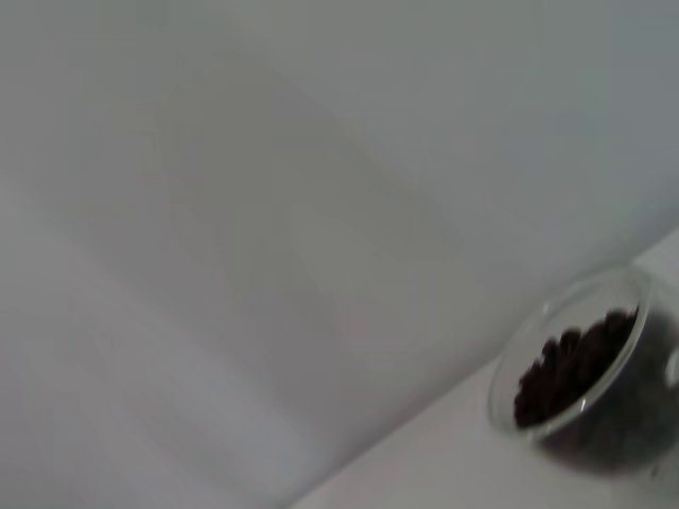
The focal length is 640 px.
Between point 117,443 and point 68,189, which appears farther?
point 117,443

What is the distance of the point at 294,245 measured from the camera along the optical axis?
54.7cm

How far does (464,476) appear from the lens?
49.6cm

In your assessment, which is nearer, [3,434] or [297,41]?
[297,41]

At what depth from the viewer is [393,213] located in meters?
0.52

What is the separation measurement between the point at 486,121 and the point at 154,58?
242mm

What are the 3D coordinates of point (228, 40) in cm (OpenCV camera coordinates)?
(-8.2, -14.9, 44.6)

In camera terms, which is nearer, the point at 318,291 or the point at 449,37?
the point at 449,37

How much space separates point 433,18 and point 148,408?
489mm

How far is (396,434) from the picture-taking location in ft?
2.16

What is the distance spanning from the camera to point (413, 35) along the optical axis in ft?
1.41

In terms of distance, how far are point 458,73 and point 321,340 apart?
0.28 meters

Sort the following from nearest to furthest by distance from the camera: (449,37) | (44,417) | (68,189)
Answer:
(449,37)
(68,189)
(44,417)

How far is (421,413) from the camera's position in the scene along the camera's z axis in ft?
2.11

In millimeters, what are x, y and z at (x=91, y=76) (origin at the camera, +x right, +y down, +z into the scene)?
(-188, -132, 479)

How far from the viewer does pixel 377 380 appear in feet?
2.06

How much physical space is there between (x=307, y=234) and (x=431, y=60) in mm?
178

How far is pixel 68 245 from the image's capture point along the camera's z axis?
0.57m

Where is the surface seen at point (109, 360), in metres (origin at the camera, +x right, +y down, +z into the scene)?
(-0.236, 0.104, 0.646)

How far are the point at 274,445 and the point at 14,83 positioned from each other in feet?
1.42

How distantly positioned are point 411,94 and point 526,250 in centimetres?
16.3

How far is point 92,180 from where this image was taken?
53.1cm

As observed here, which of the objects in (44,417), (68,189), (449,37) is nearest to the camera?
(449,37)
